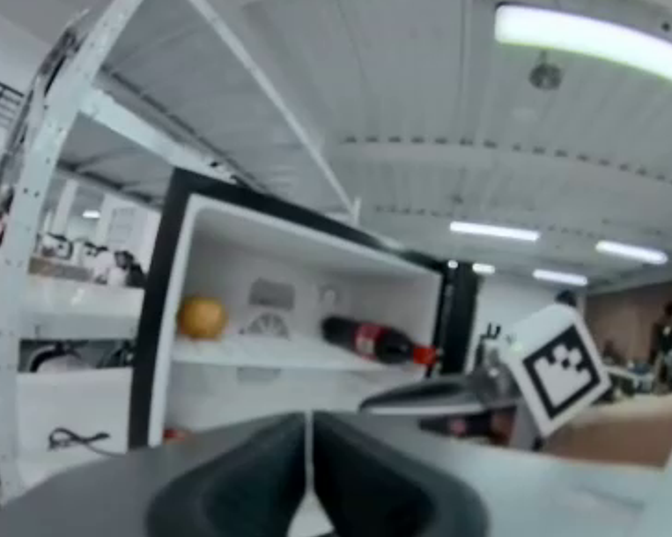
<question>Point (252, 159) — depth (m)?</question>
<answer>The depth is 1.46 metres.</answer>
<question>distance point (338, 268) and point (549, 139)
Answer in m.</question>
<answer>Estimated: 2.81 metres.</answer>
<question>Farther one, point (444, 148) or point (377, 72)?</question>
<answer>Point (444, 148) is further.</answer>
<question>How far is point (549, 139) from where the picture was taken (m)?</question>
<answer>The camera is 2.12 metres from point (549, 139).</answer>
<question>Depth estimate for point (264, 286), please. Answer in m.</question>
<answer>Roughly 0.48 metres from the viewpoint.</answer>
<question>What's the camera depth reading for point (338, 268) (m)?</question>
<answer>Looks like 0.49 metres.</answer>
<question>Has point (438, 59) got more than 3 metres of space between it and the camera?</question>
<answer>no</answer>
